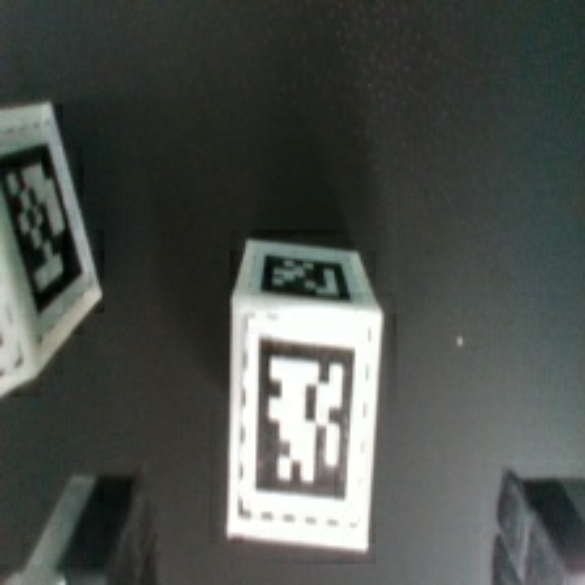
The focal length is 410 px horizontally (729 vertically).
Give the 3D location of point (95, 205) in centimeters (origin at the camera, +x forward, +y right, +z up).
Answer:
(10.9, -5.3, 1.2)

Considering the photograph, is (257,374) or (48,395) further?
(48,395)

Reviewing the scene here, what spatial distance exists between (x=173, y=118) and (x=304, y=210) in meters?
0.036

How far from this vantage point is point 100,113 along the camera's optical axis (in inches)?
4.18

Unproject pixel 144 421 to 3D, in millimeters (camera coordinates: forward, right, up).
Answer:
(119, -44, -22)

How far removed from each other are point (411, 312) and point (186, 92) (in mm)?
69

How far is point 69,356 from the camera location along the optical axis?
0.115 metres

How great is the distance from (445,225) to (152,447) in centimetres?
9.0

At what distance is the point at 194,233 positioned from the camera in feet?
0.365

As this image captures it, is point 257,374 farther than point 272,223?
No

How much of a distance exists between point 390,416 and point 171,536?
68 millimetres

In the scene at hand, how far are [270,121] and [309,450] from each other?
0.161 ft

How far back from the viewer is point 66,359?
0.379 feet

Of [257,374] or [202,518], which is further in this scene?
[202,518]

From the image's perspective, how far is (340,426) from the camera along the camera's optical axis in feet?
0.286

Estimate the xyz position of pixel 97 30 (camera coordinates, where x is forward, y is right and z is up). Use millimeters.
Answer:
(103, -50, 36)

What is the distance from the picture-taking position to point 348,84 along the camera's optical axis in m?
0.107

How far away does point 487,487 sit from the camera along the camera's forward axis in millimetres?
124

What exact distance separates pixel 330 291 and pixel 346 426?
1.7cm

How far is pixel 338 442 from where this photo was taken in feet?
0.288

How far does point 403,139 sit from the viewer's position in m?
0.109
